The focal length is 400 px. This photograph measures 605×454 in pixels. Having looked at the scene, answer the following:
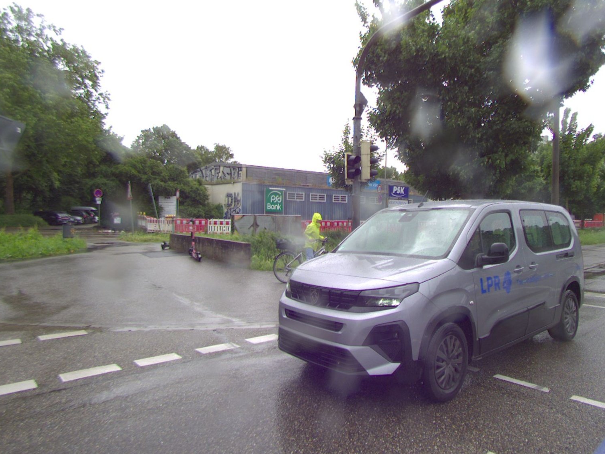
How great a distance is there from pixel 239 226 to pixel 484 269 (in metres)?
15.8

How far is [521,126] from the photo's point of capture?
43.7 ft

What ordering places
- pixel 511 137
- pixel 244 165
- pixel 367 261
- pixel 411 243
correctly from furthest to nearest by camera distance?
pixel 244 165, pixel 511 137, pixel 411 243, pixel 367 261

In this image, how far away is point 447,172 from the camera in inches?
580

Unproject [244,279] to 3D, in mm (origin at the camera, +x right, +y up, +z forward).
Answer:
(-1359, -1191, 9509)

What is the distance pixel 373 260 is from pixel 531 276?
1.95m

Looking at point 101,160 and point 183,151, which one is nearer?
point 101,160

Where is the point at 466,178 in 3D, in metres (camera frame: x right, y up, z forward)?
(5.99, 1.72, 14.42)

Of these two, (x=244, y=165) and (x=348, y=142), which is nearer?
(x=348, y=142)

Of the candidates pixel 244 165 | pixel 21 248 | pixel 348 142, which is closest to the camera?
pixel 21 248

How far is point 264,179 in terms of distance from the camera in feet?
130

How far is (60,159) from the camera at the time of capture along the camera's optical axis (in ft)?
123

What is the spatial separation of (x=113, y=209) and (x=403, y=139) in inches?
1136

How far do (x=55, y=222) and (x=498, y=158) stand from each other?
140 feet

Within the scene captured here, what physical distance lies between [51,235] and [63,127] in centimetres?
1807

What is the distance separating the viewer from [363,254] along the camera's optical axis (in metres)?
4.08

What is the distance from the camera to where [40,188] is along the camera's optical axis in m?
43.9

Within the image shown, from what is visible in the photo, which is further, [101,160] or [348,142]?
[101,160]

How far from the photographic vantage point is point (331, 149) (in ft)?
74.6

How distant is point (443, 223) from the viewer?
6.25 metres

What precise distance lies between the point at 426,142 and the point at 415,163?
0.90m

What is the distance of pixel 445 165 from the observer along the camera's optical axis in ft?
47.7

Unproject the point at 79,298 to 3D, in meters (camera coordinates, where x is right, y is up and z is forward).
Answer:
(-4.14, -1.28, 7.57)
